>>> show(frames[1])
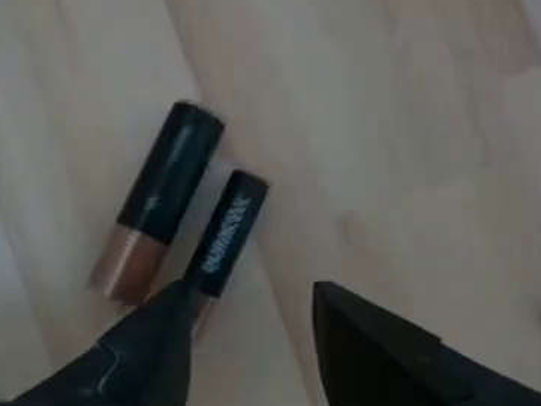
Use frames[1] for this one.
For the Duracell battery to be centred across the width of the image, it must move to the right.
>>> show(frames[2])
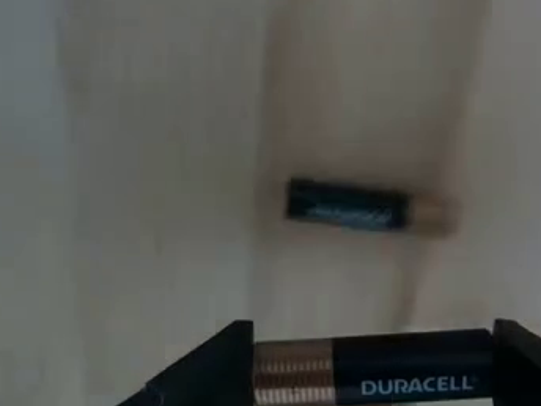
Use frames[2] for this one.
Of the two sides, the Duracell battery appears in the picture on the right.
